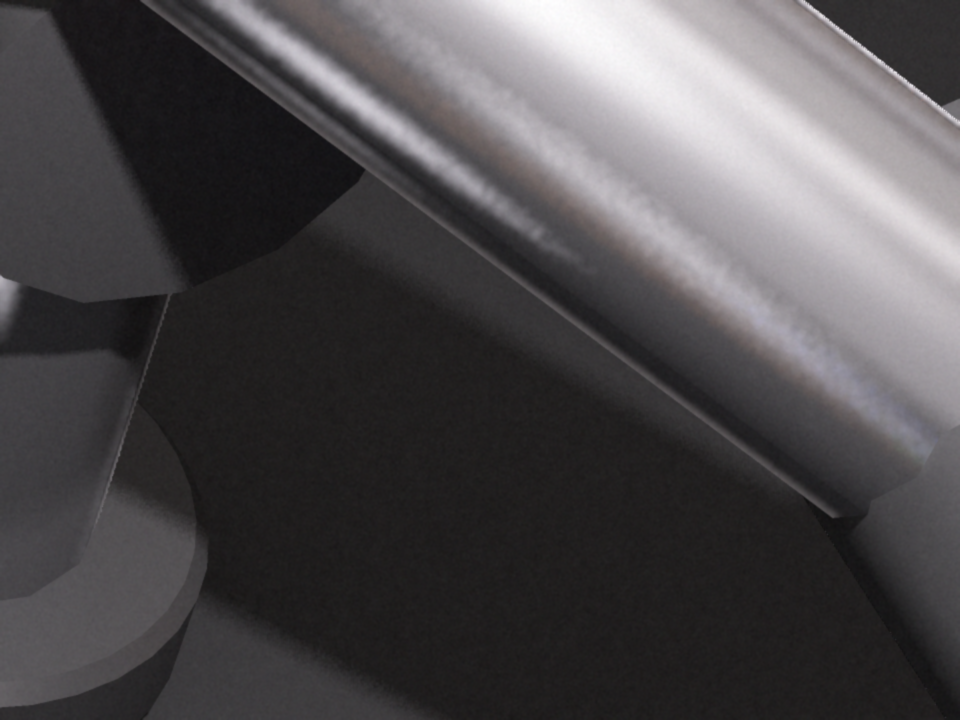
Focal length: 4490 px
Determine the additional camera distance of the point at (849, 18) over the point at (61, 583). Answer in mm. Number only.
319
Report the depth value at the point at (206, 313). Answer in mm. Number only.
1172
i need the depth for the point at (284, 371)
Answer in mm. Number only.
1164
The point at (9, 558) is how far from the camera? Answer in mm. Number only.
1016
Tell me how far into the scene the point at (135, 534) sits, measured from the camera. Answer in mm. Number only.
1054
In the actual world, the point at (9, 558) is how far from the point at (143, 596)? Answer in mm. Number only.
38
Give me the range from the camera to the point at (143, 596). Answer in mm. Number only.
1040
